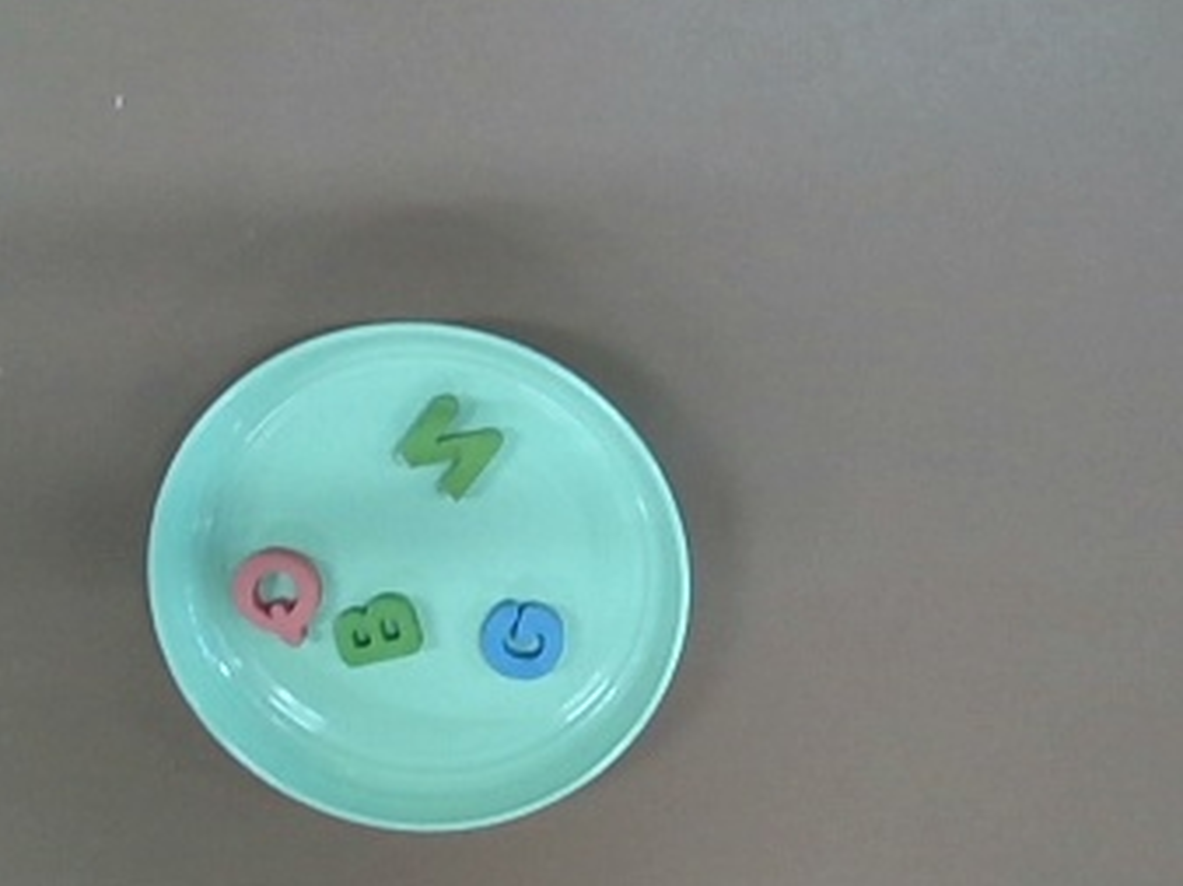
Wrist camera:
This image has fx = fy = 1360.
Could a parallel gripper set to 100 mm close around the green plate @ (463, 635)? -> No
